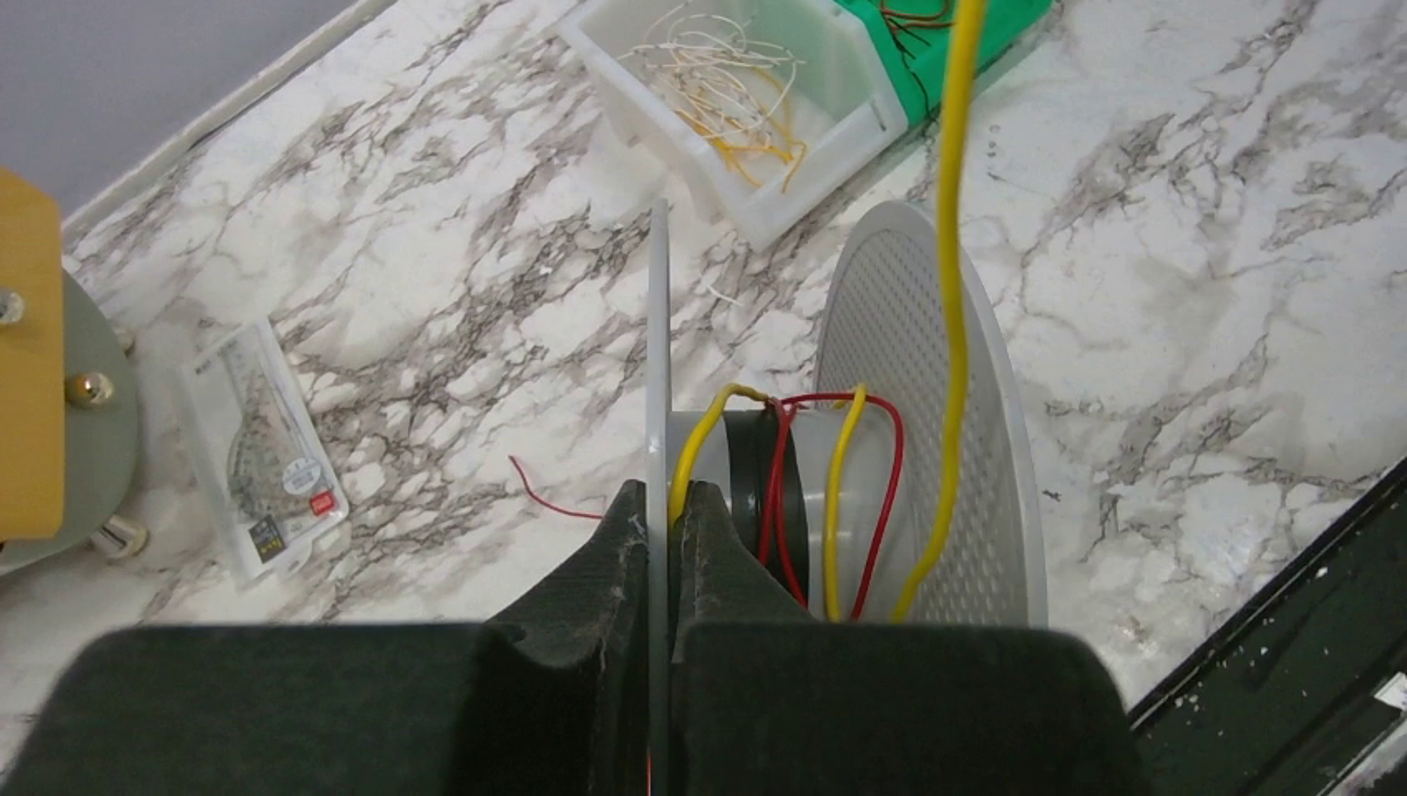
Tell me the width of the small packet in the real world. 8.4cm
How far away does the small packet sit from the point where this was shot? 44.7cm
